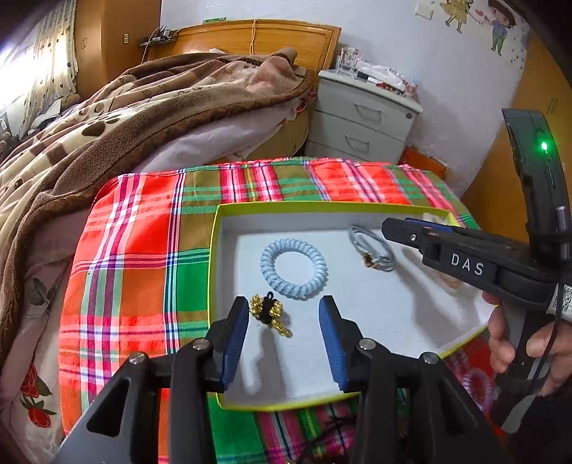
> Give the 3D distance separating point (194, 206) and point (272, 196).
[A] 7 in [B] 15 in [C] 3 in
C
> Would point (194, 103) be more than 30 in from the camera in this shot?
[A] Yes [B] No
B
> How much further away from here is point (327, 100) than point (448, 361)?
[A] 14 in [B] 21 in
B
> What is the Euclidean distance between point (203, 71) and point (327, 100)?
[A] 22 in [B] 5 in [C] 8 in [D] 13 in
A
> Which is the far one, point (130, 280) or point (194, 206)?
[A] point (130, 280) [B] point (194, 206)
B
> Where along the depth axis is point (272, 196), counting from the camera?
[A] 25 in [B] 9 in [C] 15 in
B
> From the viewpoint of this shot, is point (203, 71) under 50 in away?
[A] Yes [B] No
A
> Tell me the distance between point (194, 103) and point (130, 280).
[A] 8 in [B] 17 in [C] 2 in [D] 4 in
B
